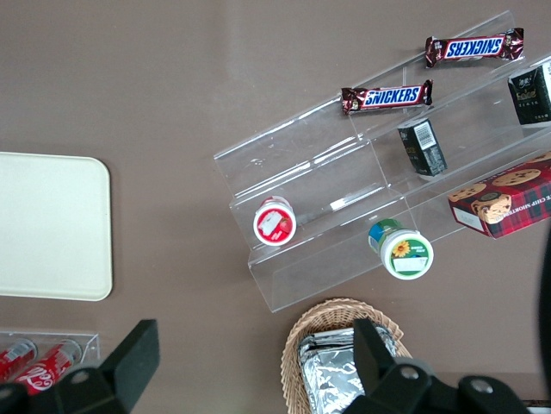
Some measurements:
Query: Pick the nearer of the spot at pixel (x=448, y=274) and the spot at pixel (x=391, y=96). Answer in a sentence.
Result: The spot at pixel (x=391, y=96) is in front.
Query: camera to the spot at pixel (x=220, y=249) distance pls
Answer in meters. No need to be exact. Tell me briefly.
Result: Approximately 0.60 meters.
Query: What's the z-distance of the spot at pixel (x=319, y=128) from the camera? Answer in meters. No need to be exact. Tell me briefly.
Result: 0.56 meters.
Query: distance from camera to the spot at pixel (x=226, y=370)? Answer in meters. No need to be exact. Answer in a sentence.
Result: I'd estimate 0.64 meters.
